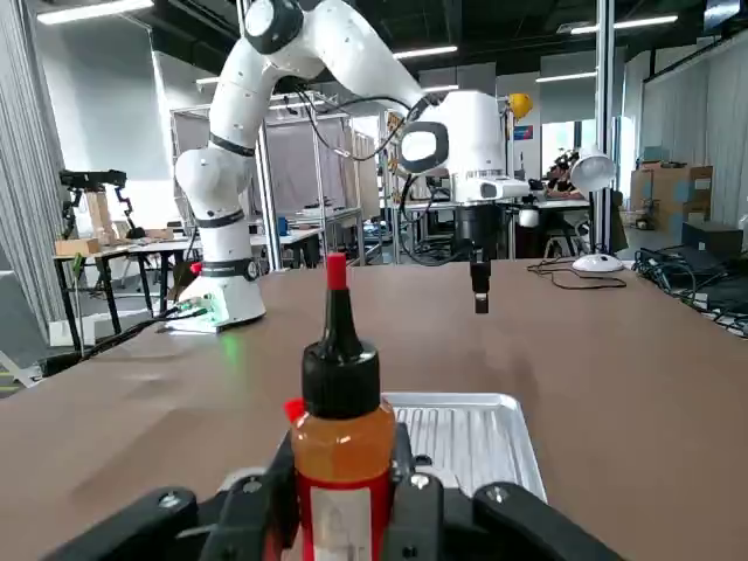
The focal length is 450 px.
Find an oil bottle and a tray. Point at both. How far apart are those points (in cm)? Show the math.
Oil bottle: at (344, 433), depth ≈ 11.5 cm
Tray: at (473, 435), depth ≈ 52.5 cm
Difference in the image plane ≈ 18.6 cm
Depth difference = 52.5 - 11.5 = 41.0 cm
Distance = √(difference in the image plane² + depth difference²) = √(18.6² + 41.0²) = 45.0 cm
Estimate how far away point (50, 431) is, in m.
0.611
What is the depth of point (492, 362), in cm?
73.2
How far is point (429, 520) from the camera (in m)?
0.091
